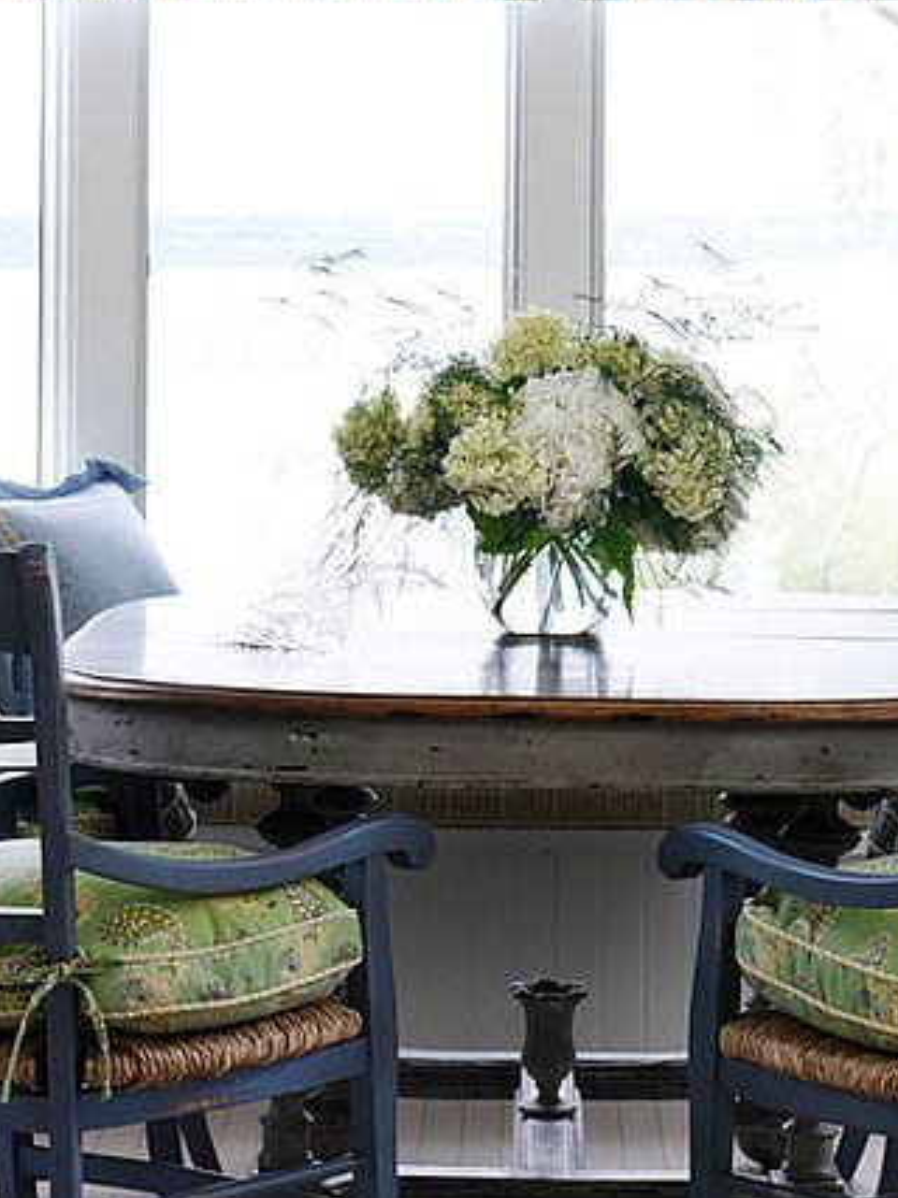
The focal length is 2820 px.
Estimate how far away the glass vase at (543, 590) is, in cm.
388.3
